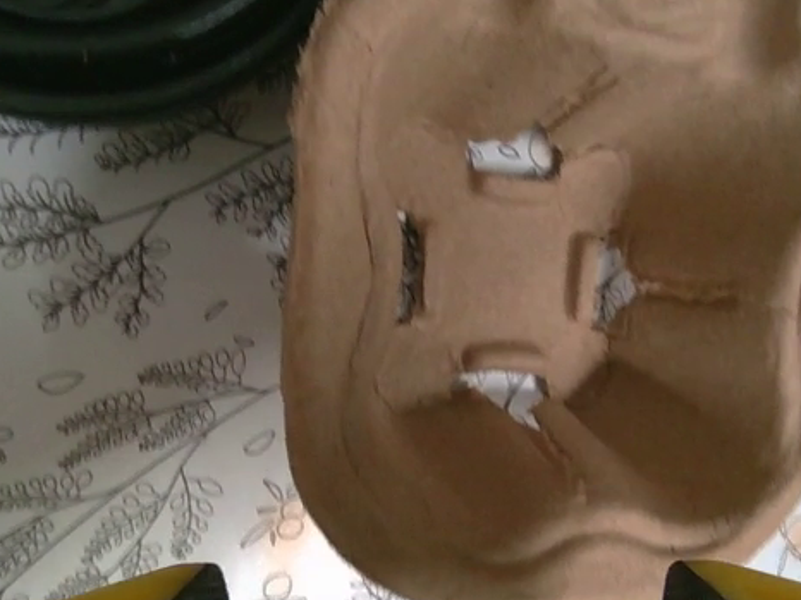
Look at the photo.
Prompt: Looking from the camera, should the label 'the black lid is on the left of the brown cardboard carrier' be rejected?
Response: no

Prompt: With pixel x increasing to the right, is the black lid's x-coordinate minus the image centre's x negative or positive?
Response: negative

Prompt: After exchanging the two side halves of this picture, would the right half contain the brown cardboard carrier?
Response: no

